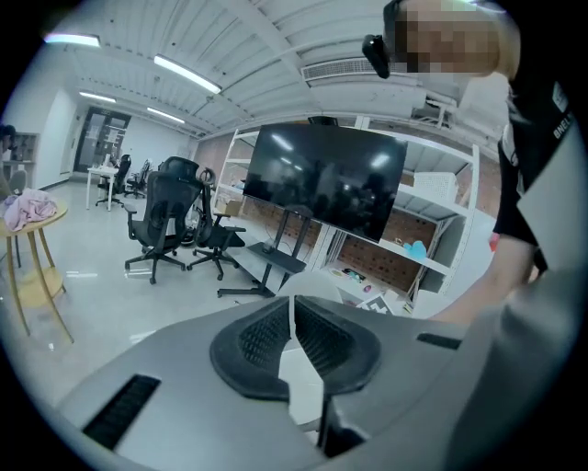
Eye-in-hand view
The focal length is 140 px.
What's the camera's distance to point (277, 108), in metres? -> 2.28
Which is closest to the camera between point (288, 209) and point (248, 257)? -> point (288, 209)
Camera-to-point (357, 216) range, in metres? -> 0.83
Depth reading at point (351, 124), in metres? -> 1.58
Determine whether point (352, 283) is positioned farther from the camera than point (264, 224). -> No.
